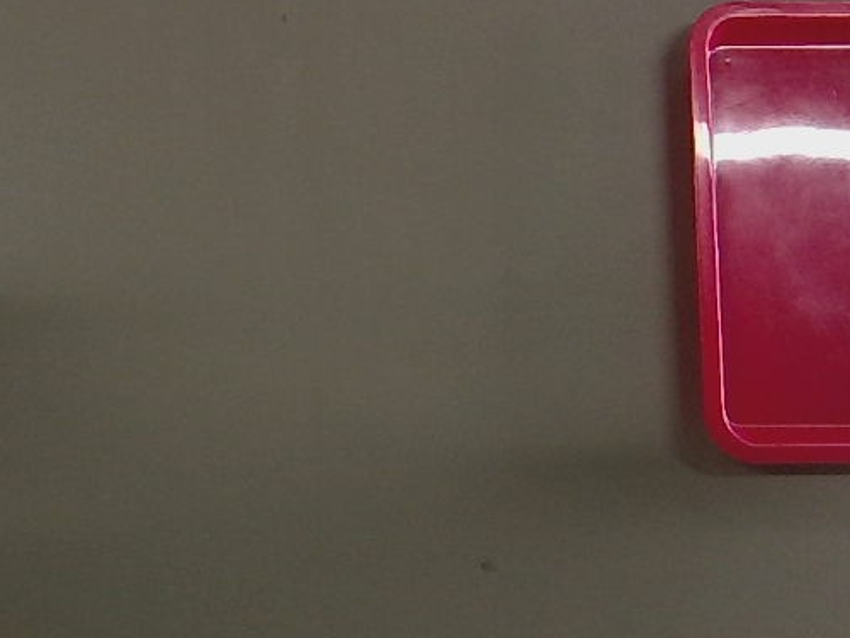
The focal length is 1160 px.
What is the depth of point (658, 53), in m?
0.877
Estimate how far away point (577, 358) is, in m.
0.848
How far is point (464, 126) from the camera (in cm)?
87.0
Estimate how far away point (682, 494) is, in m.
0.841
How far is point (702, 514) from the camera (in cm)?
83.9
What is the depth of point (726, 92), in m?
0.867
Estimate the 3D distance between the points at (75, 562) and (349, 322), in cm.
26.2
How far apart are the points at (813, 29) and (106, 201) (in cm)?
53.4
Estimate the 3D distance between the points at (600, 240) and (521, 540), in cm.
22.5
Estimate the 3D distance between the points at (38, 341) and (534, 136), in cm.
39.8
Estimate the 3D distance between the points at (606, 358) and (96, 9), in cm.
45.9
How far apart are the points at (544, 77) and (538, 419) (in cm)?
25.5
